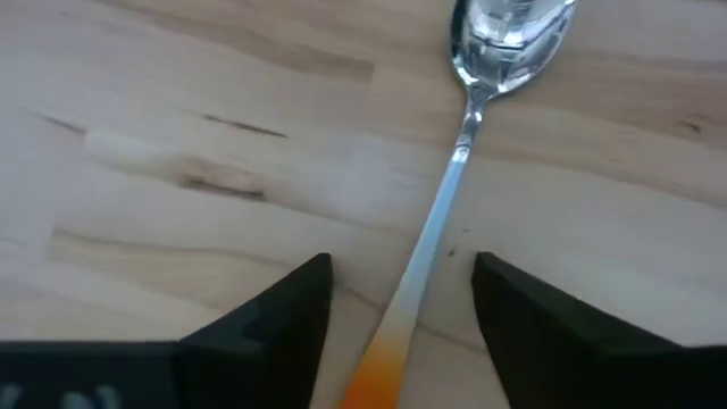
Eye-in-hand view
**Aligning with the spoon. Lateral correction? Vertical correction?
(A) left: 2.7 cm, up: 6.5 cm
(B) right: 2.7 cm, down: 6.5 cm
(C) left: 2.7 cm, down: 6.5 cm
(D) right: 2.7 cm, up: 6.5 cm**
D

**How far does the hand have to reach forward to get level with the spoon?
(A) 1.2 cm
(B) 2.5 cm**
A

